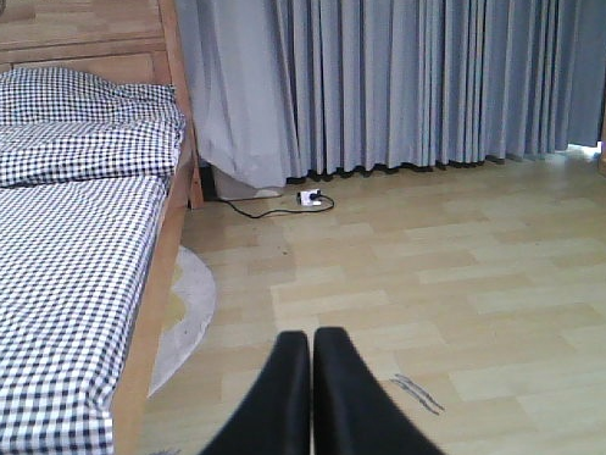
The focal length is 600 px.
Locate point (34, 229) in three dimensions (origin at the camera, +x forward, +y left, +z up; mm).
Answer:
(1431, 626, -6)

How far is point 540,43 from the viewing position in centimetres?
295.5

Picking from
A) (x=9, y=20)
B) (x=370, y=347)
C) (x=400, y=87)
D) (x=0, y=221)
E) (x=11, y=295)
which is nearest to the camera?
(x=11, y=295)

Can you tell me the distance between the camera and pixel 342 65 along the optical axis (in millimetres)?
2892

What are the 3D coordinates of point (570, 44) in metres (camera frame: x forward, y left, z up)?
(2.968, -1.306, 0.896)

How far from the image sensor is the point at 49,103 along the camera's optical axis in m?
2.325

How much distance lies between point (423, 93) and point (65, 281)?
86.42 inches

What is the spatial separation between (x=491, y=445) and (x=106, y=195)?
3.605 ft

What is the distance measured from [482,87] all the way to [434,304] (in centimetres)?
153.8

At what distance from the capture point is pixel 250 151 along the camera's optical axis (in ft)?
9.185

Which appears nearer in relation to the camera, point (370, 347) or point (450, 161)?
point (370, 347)

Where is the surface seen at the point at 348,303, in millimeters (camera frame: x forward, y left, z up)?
(1892, -142, -236)

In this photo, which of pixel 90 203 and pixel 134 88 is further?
pixel 134 88

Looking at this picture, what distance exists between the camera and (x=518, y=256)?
2097 mm

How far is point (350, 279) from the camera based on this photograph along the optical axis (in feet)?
6.647

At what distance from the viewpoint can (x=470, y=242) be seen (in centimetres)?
222.4

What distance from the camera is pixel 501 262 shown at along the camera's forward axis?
6.778ft

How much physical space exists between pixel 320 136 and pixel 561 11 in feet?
4.244

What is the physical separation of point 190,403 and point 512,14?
93.31 inches

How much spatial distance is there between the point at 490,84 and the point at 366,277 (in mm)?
1480

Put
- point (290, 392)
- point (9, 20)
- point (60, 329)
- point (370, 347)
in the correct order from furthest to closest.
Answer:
point (9, 20)
point (370, 347)
point (60, 329)
point (290, 392)

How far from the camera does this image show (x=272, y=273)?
2.096 m
